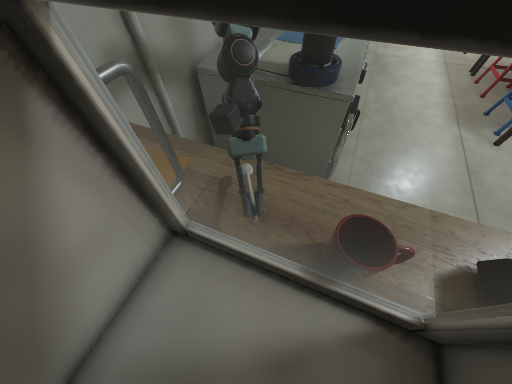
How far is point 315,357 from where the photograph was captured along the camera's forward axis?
244 millimetres

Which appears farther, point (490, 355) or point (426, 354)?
point (426, 354)

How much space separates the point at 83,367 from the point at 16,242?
19.3 cm

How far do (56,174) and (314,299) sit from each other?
0.308 meters

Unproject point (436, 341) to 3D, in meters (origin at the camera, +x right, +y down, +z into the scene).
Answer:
(0.223, 0.184, 0.255)

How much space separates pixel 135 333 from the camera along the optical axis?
0.859 feet

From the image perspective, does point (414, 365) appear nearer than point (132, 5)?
No

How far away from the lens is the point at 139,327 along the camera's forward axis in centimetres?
26.5

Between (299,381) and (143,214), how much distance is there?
270mm

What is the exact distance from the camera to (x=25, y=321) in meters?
0.177

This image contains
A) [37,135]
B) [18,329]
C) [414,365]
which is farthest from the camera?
[414,365]

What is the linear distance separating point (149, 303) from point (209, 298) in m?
0.081

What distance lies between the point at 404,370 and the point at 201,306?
0.251m

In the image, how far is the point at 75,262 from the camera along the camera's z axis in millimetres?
202

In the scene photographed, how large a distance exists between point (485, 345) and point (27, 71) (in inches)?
17.01

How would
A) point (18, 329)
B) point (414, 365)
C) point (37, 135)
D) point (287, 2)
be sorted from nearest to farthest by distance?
point (287, 2), point (37, 135), point (18, 329), point (414, 365)

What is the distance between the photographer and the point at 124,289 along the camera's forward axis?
0.913 feet

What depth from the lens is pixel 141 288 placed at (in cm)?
29.2

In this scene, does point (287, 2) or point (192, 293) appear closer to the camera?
point (287, 2)

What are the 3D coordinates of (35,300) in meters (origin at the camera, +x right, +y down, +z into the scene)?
(-0.191, 0.094, 0.179)

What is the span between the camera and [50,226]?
0.564 ft

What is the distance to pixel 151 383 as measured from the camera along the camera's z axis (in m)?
0.234

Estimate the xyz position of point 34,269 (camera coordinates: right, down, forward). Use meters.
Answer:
(-0.183, 0.064, 0.171)
